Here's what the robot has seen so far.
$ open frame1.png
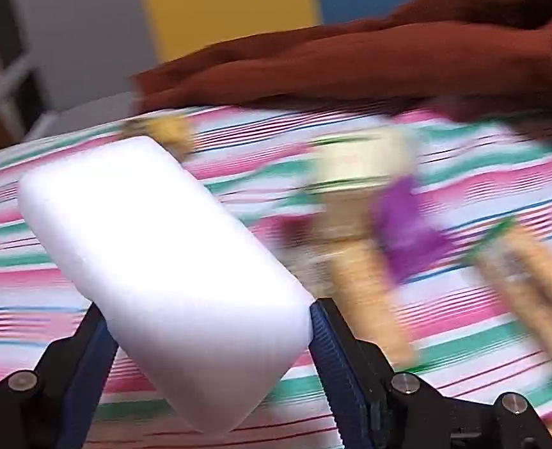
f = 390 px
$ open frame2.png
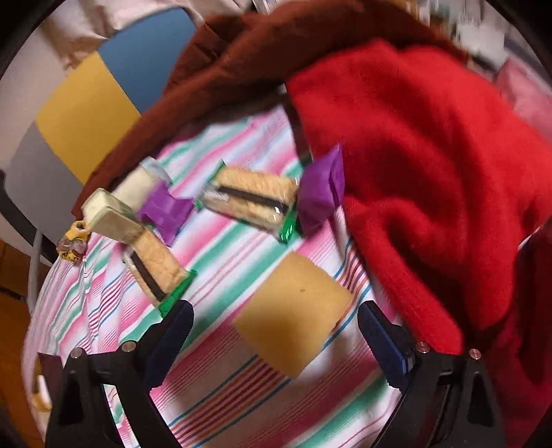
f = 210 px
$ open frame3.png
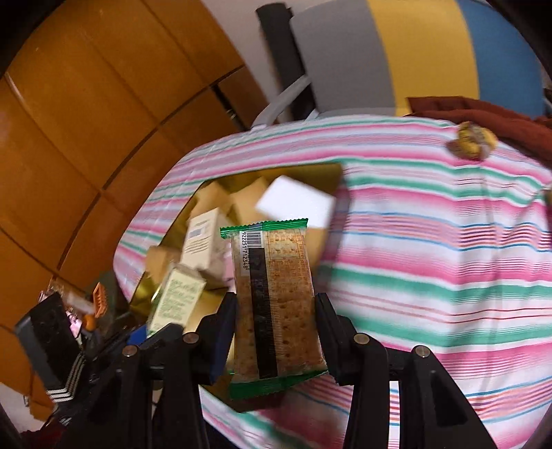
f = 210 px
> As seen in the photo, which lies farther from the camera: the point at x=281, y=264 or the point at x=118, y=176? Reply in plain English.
Of the point at x=281, y=264 and the point at x=118, y=176, the one farther from the camera is the point at x=118, y=176.
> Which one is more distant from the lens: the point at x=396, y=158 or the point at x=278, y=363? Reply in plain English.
Of the point at x=396, y=158 and the point at x=278, y=363, the one sitting further away is the point at x=396, y=158.
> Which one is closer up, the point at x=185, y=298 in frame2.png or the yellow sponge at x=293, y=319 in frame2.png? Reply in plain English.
Of the yellow sponge at x=293, y=319 in frame2.png and the point at x=185, y=298 in frame2.png, the one nearer the lens is the yellow sponge at x=293, y=319 in frame2.png.
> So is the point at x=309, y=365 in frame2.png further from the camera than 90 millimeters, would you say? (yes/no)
yes
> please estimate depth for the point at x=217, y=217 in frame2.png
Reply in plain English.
The point at x=217, y=217 in frame2.png appears at a camera distance of 207 millimeters.
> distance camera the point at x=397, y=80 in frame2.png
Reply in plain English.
The point at x=397, y=80 in frame2.png appears at a camera distance of 106 millimeters.
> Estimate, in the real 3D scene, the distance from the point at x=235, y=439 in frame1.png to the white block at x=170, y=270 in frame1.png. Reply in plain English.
The distance separating the point at x=235, y=439 in frame1.png and the white block at x=170, y=270 in frame1.png is roughly 118 millimeters.
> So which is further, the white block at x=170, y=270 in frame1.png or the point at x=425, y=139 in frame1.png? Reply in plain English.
Seen from the camera, of the white block at x=170, y=270 in frame1.png and the point at x=425, y=139 in frame1.png the further one is the point at x=425, y=139 in frame1.png.
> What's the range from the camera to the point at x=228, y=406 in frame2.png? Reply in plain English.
The estimated depth of the point at x=228, y=406 in frame2.png from the camera is 127 millimeters.
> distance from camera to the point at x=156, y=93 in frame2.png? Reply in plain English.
The camera sees the point at x=156, y=93 in frame2.png at a depth of 566 millimeters.
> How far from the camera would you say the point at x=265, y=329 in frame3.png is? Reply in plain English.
The point at x=265, y=329 in frame3.png sits 105 millimeters from the camera.
